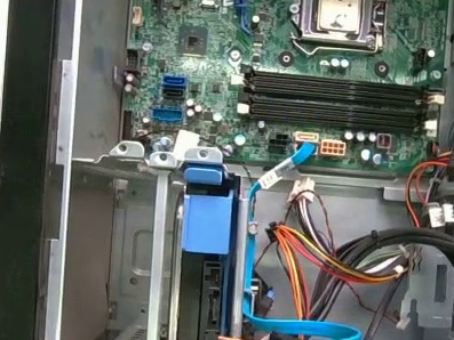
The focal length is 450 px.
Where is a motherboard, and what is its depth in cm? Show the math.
Location: (270, 46)
Opposite edges: (129, 35), (444, 59)
Span in the image = sqrt((444 - 129)^2 + (59 - 35)^2) = 316 px
Real span ≈ 24.7 cm
Distance from the camera = focal length * real span / span in the image = 450 * 24.7 / 316 = 35.2 cm
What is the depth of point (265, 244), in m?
0.36
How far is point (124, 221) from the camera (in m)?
0.36
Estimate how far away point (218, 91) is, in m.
0.35
